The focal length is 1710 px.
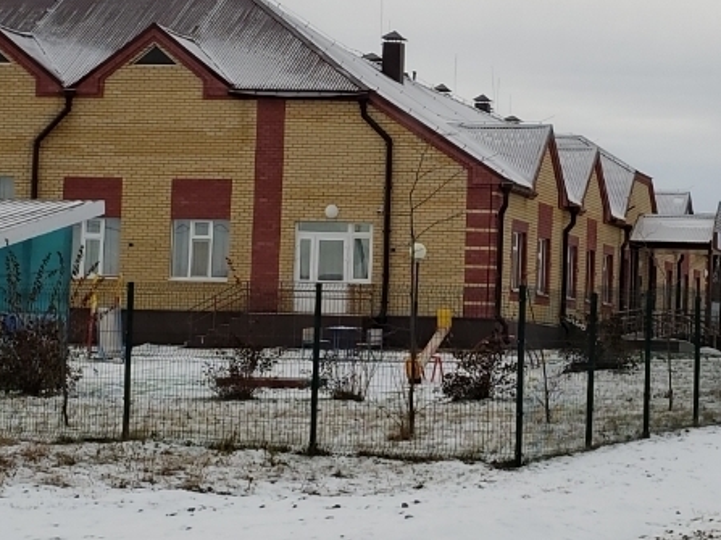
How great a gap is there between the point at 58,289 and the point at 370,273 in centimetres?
1266

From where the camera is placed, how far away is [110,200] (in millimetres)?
41504

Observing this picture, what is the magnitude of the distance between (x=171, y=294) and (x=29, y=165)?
193 inches

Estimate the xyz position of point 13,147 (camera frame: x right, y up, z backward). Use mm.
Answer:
(-8474, 3004, -42125)

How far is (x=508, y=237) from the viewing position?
40.8 m

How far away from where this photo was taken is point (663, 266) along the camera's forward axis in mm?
61362

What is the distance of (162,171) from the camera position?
4119cm

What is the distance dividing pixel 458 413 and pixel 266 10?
25.1 metres

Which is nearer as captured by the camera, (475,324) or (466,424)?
(466,424)

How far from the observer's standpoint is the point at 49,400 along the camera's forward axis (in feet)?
77.5

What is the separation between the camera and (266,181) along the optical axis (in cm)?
4067

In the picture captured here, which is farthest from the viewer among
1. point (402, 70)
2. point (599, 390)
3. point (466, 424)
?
point (402, 70)

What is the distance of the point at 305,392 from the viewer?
25.1 m

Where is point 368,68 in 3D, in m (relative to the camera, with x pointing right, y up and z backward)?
(0.23, 5.62, -47.52)

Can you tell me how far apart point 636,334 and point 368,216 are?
7.07 metres

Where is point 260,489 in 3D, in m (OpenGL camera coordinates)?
(-0.88, -1.94, -15.15)

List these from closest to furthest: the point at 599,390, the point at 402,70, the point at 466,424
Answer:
the point at 466,424 < the point at 599,390 < the point at 402,70

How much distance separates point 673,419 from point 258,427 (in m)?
5.48

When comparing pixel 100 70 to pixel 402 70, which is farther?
pixel 402 70

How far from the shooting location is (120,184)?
41457mm

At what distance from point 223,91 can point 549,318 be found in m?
10.1

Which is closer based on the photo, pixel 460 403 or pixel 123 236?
pixel 460 403

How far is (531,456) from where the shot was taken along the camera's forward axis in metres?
17.6
